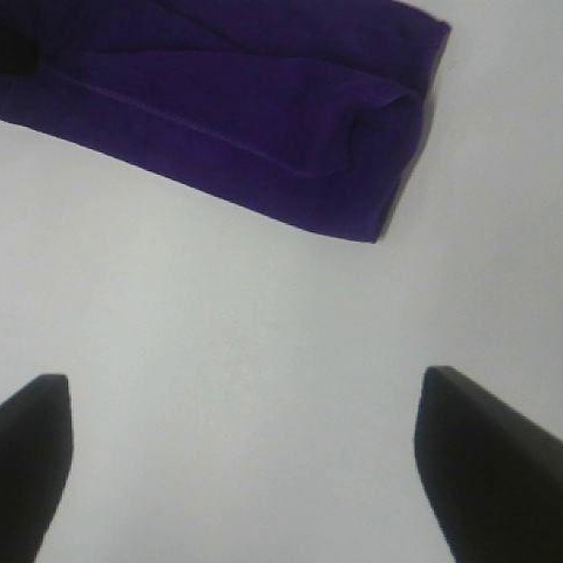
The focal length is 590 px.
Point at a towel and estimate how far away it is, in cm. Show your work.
Pixel: (218, 112)
Edges: (42, 50), (426, 131)
Apparent size = sqrt((426 - 42)^2 + (131 - 50)^2) = 392 px
True size: about 26.1 cm
Depth = focal length * true size / apparent size = 590 * 26.1 / 392 = 39.3 cm
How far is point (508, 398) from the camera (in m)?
0.343
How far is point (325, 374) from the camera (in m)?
0.370
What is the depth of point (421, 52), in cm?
34.1
